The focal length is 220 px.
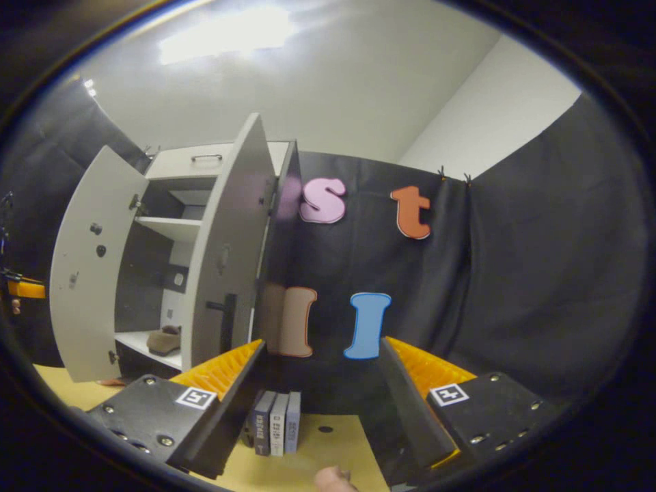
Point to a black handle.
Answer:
(229, 320)

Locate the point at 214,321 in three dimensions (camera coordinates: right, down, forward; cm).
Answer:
(-15.8, 12.0, 26.1)

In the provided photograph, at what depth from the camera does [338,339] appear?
2.446ft

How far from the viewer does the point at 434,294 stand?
29.82 inches

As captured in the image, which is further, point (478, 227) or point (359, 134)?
point (359, 134)

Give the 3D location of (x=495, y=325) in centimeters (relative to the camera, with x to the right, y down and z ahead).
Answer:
(58.8, 30.7, 54.7)

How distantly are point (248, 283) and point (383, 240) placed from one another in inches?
22.72

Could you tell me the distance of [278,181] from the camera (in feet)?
1.746

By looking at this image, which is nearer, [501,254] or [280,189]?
[280,189]

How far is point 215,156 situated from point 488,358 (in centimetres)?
116.9

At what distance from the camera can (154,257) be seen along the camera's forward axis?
0.630 meters

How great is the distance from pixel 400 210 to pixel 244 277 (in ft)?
2.307

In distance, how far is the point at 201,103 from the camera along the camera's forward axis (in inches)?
49.79

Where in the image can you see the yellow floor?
(334, 444)

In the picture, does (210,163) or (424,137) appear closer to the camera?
(210,163)

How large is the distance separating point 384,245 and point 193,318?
2.388ft

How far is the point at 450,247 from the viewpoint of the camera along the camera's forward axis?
805mm

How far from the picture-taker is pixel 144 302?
0.566 metres

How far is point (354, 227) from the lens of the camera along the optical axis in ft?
2.767
